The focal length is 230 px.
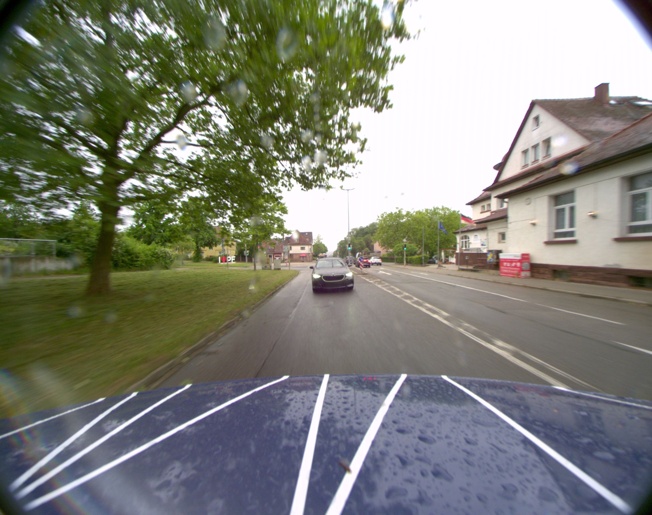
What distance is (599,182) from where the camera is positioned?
32.1ft

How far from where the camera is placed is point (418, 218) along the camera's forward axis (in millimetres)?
42847

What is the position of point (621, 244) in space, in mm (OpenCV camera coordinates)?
(11733, -609, 9120)

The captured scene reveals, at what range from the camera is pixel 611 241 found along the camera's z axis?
9491 mm

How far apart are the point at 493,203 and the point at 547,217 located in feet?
41.9

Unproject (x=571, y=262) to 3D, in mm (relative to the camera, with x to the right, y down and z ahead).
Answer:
(11817, 114, 11097)

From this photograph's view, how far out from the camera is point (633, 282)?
29.4 ft

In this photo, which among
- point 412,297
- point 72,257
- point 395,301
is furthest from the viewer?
point 72,257

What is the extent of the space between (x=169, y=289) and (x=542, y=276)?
18.9 meters

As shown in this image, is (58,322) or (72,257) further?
(72,257)

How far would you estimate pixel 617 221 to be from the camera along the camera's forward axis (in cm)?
923

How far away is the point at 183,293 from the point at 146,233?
27.9 metres

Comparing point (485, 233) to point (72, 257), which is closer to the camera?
point (72, 257)

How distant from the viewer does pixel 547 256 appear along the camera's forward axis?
12320 mm

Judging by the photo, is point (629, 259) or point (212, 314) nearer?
point (212, 314)

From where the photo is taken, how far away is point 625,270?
9077mm

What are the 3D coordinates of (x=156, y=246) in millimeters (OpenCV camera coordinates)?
(-20512, -1679, 27559)

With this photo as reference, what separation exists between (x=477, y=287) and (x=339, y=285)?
6.50 meters

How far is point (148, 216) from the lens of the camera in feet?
103

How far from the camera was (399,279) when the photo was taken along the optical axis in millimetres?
14944

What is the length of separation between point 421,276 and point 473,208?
20.1 meters

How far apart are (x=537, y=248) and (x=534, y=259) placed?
2.22 feet

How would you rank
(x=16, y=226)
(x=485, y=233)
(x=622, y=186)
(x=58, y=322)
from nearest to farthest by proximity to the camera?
(x=58, y=322), (x=622, y=186), (x=485, y=233), (x=16, y=226)
